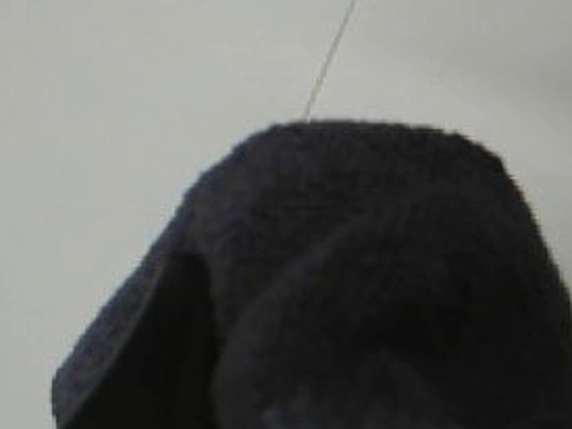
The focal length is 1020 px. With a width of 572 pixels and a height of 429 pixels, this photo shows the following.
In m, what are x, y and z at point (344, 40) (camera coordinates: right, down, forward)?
(0.042, -0.122, 0.718)

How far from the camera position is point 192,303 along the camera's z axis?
10.4cm

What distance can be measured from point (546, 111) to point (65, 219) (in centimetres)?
39.8

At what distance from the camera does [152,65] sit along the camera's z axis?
82.8cm

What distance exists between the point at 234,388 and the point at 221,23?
726 millimetres

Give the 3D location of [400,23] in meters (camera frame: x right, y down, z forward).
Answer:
(0.078, -0.129, 0.693)

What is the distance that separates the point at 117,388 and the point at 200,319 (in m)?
0.014

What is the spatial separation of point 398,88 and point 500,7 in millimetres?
83

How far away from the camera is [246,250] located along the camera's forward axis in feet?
0.342

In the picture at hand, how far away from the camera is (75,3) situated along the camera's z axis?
3.032 feet

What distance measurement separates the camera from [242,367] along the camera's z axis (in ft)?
0.304

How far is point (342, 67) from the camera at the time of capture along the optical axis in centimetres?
71.0

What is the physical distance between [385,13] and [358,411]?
2.096 ft

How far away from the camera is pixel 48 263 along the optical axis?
818 millimetres

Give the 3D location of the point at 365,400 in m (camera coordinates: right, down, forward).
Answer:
(0.006, 0.015, 0.089)

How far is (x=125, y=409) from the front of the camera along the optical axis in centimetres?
8.6

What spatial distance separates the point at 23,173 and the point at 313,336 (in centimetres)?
81.5

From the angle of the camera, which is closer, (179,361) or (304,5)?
(179,361)

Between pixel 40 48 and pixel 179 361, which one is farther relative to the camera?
pixel 40 48

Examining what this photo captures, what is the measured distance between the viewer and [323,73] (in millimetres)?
719
